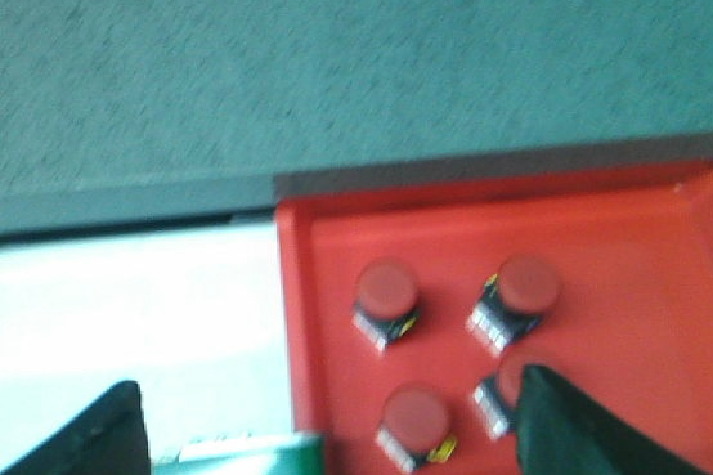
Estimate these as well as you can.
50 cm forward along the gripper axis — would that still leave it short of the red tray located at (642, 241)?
No

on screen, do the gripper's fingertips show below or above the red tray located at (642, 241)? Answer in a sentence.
The gripper's fingertips appear below the red tray located at (642, 241) in the shot.

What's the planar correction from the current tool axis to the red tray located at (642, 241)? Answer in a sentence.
To center the red tray located at (642, 241) on the tool axis, the gripper moves 22.6 cm right and 8.8 cm down.

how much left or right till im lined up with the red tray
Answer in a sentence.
Compared with the fingertips, the red tray sits off to the side by 22.6 cm right.

